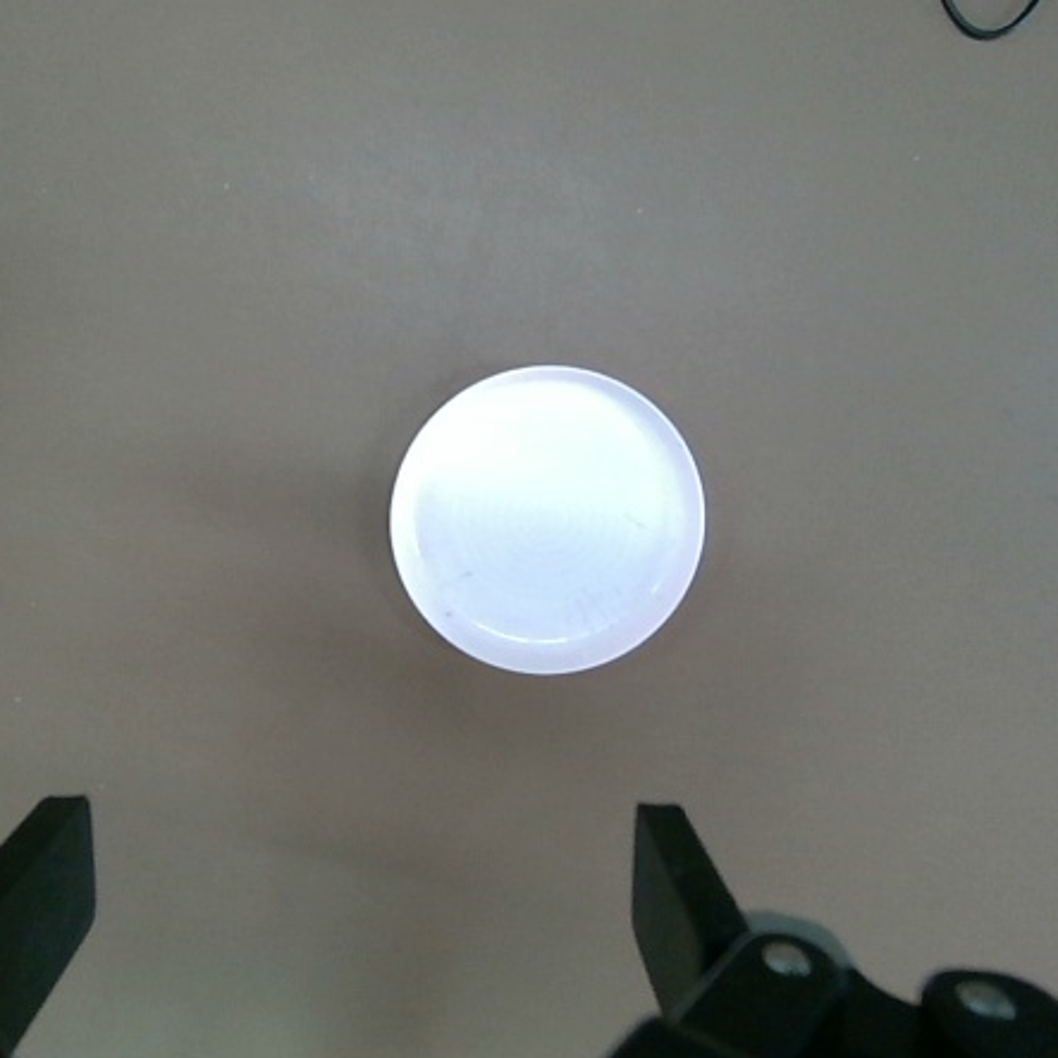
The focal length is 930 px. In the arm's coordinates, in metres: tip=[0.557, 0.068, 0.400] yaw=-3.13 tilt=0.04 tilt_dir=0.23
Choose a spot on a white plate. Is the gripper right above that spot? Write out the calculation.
White plate: pixel (548, 519)
Going straight down, the gripper lands at: (436, 505)
Offset right in the image ≈ 0.068 m
Offset up in the image ≈ -0.010 m
Image right, in the arm's axes = (cos(yaw), sin(yaw)) = (cos(-3.13), sin(-3.13)) = (-1.000, -0.012)
Image up, in the arm's axes = (-sin(yaw), cos(yaw)) = (0.012, -1.000)
Move = offset right × image right + offset up × image up = 0.068 × (-1.000, -0.012) + (-0.010) × (0.012, -1.000) = (-0.068, 0.009) m
Goal = tip + move = (0.557, 0.068) + (-0.068, 0.009) = (0.489, 0.077) m
Distance to move = √((-0.068)² + 0.009²) = 0.069 m
Lined up (within 0.02 m)? 0.069 ≥ 0.02, so no
